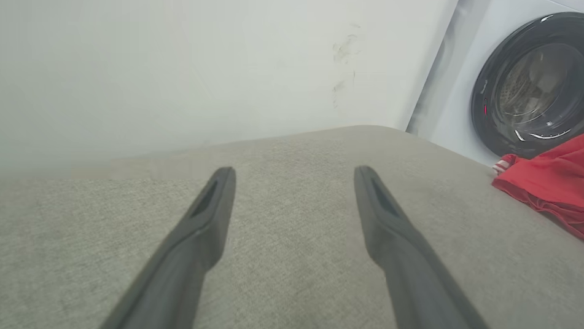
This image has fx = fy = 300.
1. closer one? the white wall @ (159, 35) / point (331, 214)
Point (331, 214)
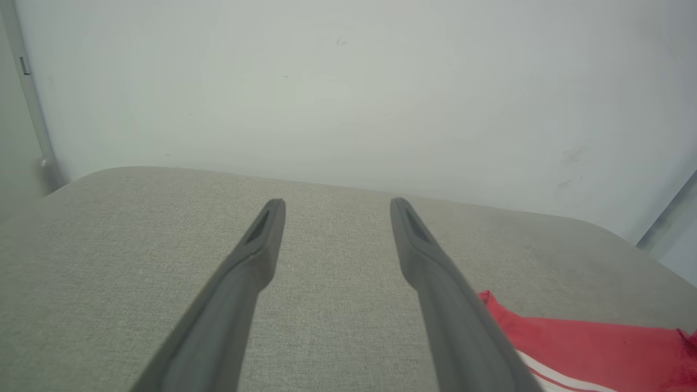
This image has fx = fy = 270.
2. closer one? point (440, 288) / the pale wall @ (349, 81)
Point (440, 288)
